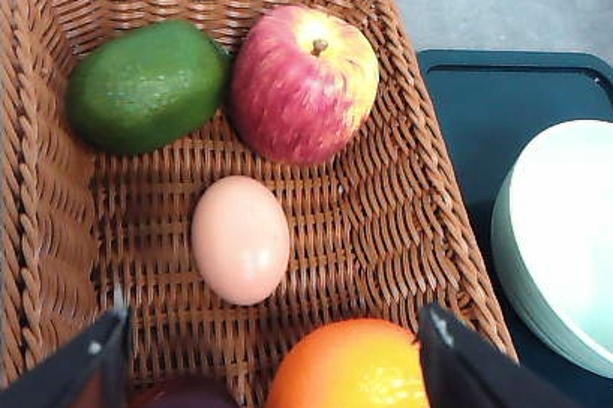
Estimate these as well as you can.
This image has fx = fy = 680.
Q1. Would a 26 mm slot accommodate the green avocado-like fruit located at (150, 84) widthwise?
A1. No.

